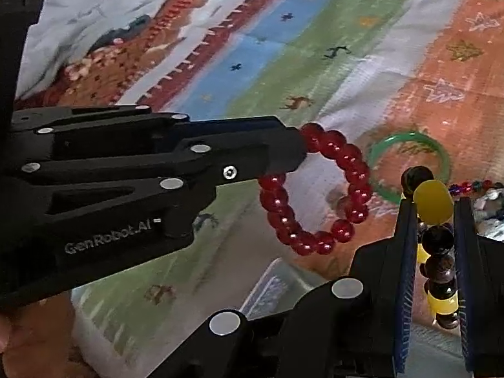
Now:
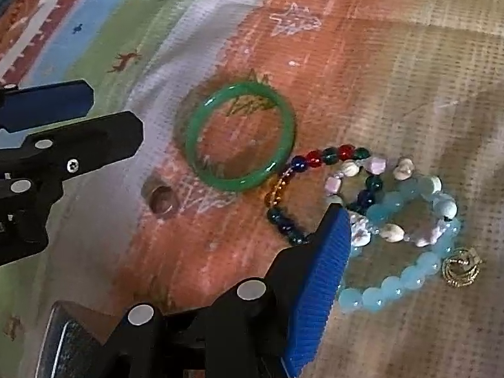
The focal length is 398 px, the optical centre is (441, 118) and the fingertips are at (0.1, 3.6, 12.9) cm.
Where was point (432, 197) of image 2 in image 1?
out of view
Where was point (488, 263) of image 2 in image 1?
out of view
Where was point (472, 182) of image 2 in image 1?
out of view
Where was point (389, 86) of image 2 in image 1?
out of view
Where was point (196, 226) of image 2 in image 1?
[375, 226]
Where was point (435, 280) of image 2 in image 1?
out of view
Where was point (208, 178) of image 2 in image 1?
[383, 194]
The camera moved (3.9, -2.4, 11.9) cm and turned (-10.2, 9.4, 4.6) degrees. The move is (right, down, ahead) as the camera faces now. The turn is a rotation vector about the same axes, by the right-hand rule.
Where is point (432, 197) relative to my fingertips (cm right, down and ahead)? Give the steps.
Same point in image 1: out of view, so can't triangulate
Depth by eye ≈ 20.3 cm
Right of the camera = (x - centre x) × depth / focal length = (432 - 441) × 20.3 / 398 = -0.5 cm
Down from the camera = (y - centre y) × depth / focal length = (197 - 118) × 20.3 / 398 = 4.0 cm
From the fingertips = (right, down, depth) - fingertips = (-0.5, 4.0, 20.3) - (0.1, 3.6, 12.9) = (-0.6, 0.4, 7.4) cm
Is that point where the fingertips would close? no
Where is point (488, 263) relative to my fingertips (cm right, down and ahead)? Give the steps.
Same point in image 1: out of view, so can't triangulate
Depth by eye ≈ 18.4 cm
Right of the camera ≈ 2.3 cm
Down from the camera ≈ 7.0 cm
From the fingertips = (right, down, depth) - fingertips = (2.3, 7.0, 18.4) - (0.1, 3.6, 12.9) = (2.2, 3.4, 5.5) cm
Is that point where the fingertips would close? no
